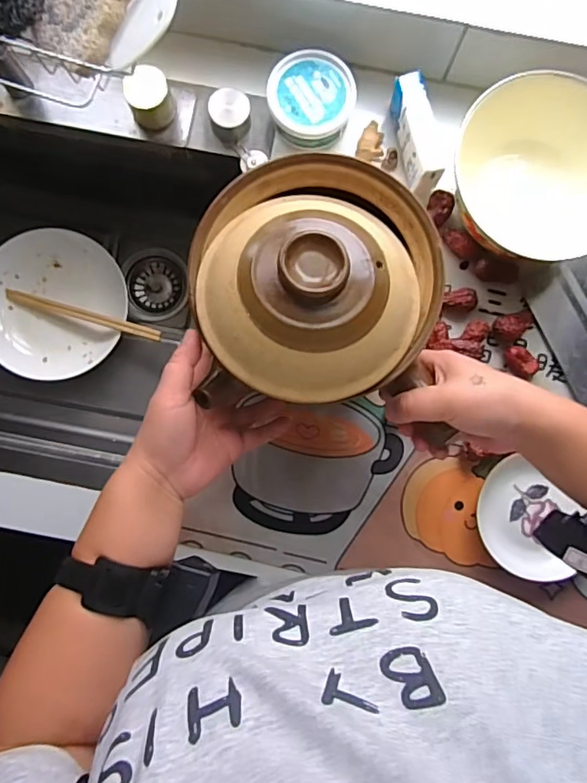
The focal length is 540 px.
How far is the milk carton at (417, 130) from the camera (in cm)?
55.8
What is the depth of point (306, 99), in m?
0.54
